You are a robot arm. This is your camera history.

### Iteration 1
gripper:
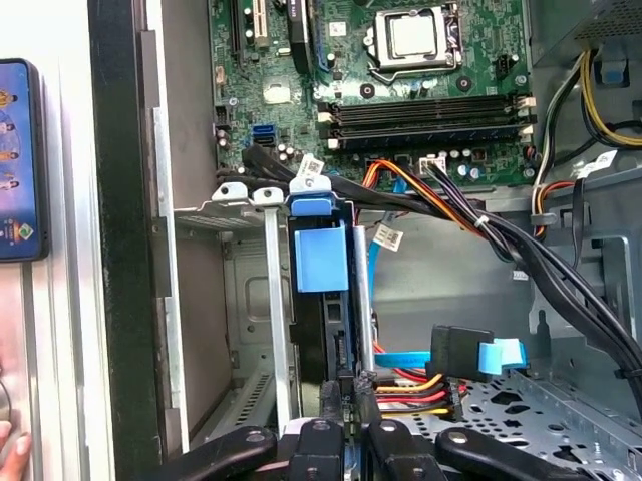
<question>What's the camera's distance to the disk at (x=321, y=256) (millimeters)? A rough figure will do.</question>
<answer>166</answer>

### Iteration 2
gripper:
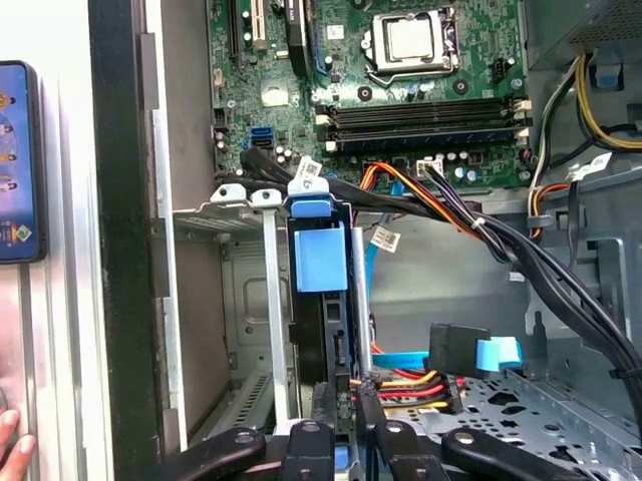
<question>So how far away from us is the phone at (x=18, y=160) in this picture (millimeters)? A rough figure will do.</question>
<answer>320</answer>
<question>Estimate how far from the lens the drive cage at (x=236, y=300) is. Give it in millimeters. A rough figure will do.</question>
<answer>321</answer>
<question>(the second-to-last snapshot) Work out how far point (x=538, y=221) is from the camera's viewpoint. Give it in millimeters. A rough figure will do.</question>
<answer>280</answer>
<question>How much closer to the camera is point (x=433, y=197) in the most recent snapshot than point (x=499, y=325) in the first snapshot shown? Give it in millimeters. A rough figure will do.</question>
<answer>67</answer>
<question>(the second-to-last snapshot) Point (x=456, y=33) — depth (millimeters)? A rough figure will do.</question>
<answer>304</answer>
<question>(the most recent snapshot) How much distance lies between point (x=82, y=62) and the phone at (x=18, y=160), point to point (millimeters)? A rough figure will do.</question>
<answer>98</answer>
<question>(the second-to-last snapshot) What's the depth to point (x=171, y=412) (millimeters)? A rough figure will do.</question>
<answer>155</answer>
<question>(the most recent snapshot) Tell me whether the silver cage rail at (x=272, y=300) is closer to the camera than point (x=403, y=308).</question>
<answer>Yes.</answer>
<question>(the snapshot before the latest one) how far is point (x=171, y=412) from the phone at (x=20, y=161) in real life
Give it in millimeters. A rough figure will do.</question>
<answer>282</answer>
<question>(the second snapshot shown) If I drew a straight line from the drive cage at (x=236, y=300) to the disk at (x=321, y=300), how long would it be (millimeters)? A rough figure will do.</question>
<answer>167</answer>
